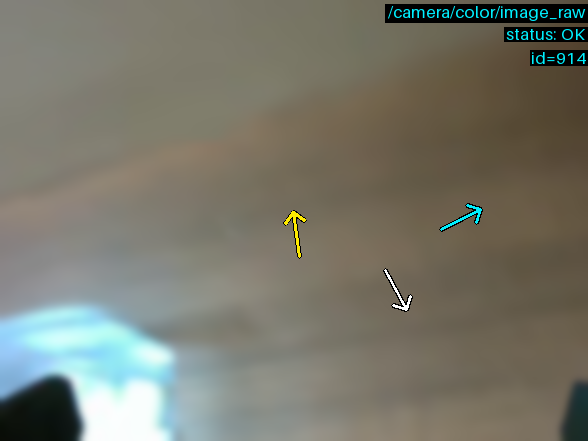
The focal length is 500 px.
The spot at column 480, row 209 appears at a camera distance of 398 mm.
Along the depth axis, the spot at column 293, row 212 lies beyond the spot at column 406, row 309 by 63 mm.
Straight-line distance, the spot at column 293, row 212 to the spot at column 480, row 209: 160 mm.
